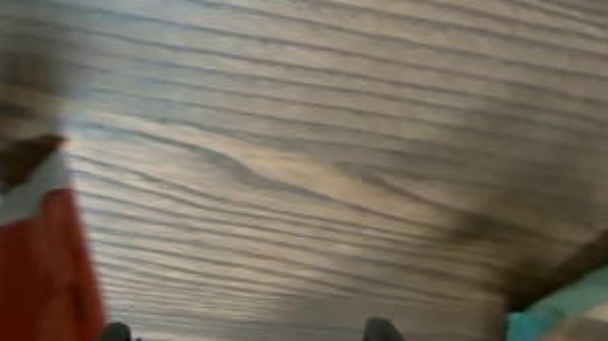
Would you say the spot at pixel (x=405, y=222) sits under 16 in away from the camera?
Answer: yes
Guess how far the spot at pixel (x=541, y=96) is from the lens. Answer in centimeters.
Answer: about 27.7 cm
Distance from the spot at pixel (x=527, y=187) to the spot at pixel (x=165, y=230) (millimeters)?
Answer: about 163 mm
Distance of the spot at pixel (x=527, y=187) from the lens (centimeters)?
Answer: about 30.1 cm
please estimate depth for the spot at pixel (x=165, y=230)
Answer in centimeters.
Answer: about 22.7 cm
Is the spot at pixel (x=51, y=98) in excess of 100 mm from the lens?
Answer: yes
